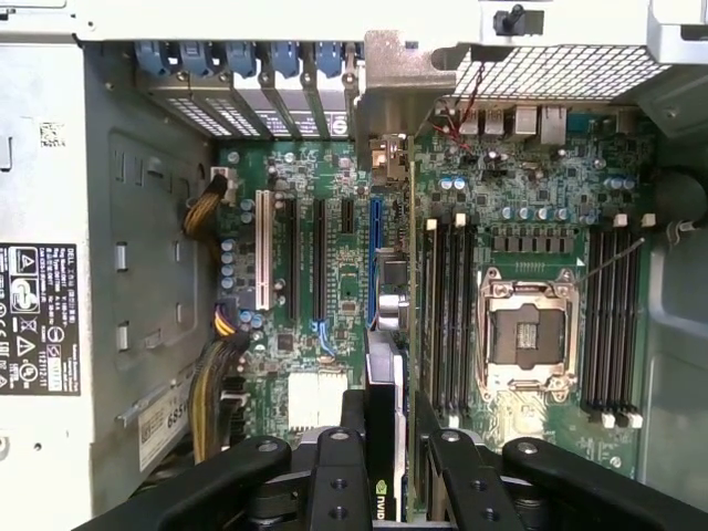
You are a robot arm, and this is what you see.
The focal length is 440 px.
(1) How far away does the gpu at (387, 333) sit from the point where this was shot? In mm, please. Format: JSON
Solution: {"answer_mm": 165}
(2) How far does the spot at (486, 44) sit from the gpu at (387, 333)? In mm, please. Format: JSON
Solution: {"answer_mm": 119}
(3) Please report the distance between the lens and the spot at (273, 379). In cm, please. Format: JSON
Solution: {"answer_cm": 33.2}
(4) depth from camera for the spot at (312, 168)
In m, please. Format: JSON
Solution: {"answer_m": 0.319}
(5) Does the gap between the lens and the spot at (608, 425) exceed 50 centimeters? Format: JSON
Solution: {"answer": false}
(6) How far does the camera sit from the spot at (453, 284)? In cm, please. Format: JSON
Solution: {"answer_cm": 32.0}
